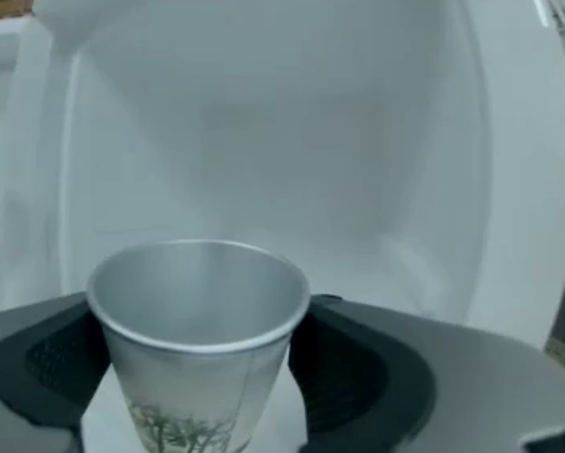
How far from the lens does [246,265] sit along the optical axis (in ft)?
0.329

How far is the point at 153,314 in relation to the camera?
3.65 inches

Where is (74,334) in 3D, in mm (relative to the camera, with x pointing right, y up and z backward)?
(-54, -34, -50)

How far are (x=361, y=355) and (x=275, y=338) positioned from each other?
0.073 feet

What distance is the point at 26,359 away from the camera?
3.1 centimetres

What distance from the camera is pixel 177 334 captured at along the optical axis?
0.098 metres

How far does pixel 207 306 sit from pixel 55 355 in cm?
6.3

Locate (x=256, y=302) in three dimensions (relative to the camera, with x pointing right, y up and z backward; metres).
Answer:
(-0.010, -0.031, -0.099)

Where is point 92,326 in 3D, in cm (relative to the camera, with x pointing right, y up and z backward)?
(-5.5, -3.5, -5.9)

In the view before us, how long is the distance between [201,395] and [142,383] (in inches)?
0.72

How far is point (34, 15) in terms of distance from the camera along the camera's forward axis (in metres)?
0.071

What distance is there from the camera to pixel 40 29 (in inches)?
3.10

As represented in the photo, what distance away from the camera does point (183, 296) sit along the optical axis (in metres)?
0.098

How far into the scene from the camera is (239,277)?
101 millimetres

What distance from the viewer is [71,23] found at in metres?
0.092
